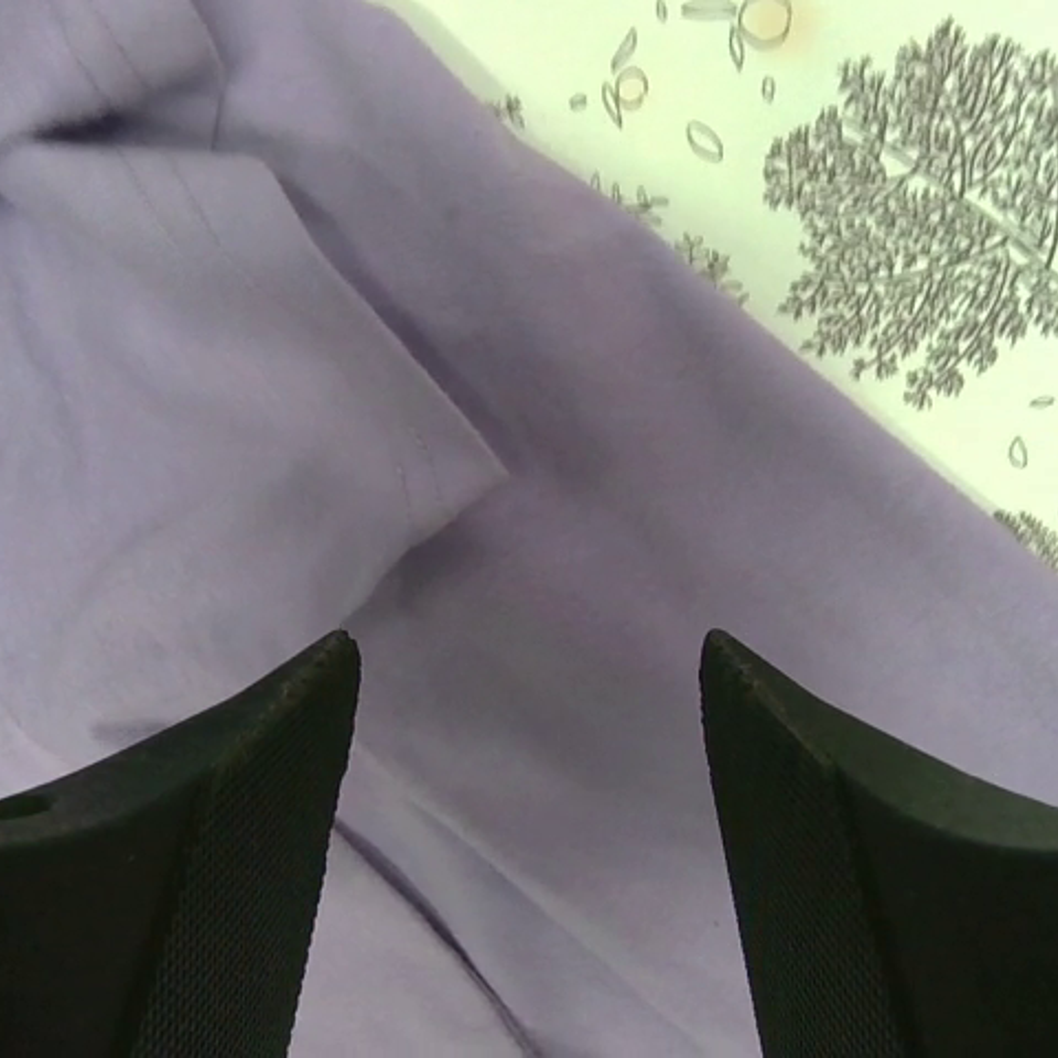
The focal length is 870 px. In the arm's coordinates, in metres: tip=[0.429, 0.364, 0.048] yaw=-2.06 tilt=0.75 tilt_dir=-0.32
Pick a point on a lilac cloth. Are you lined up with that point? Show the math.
Lilac cloth: at (265, 358)
Where the gripper would land if lowered straight down: (548, 617)
Error right in the image ≈ -0.048 m
Error up in the image ≈ 0.050 m
Image right, in the arm's axes = (cos(yaw), sin(yaw)) = (cos(-2.06), sin(-2.06)) = (-0.470, -0.883)
Image up, in the arm's axes = (-sin(yaw), cos(yaw)) = (0.883, -0.470)
Move = error right × image right + error up × image up = -0.048 × (-0.470, -0.883) + 0.050 × (0.883, -0.470) = (0.067, 0.019) m
Target = tip + move = (0.429, 0.364) + (0.067, 0.019) = (0.496, 0.383) m
Distance to move = √(0.067² + 0.019²) = 0.070 m
Lined up (within 0.02 m)? 0.070 ≥ 0.02, so no
